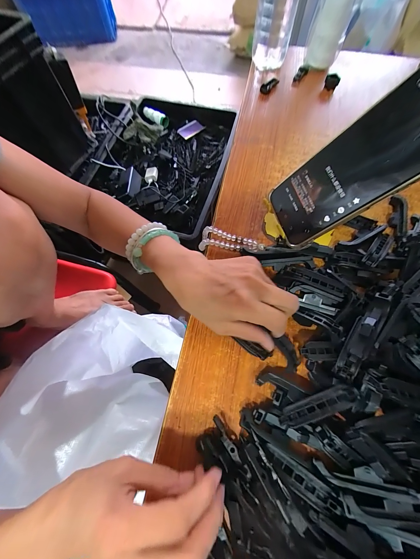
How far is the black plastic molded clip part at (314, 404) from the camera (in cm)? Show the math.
Edge pixels: (280, 424), (357, 390)
Real span ≈ 7.6 cm
Apparent span = √((357 − 280)² + (424 − 390)²) = 84 px
Focal length ≈ 230 px
Distance = focal length × real span / apparent span = 230 × 7.6 / 84 = 20.8 cm
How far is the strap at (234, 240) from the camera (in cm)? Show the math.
Edge pixels: (198, 245), (265, 246)
Real span ≈ 8.9 cm
Apparent span = √((265 − 198)² + (246 − 245)²) = 67 px
Distance = focal length × real span / apparent span = 230 × 8.9 / 67 = 30.6 cm
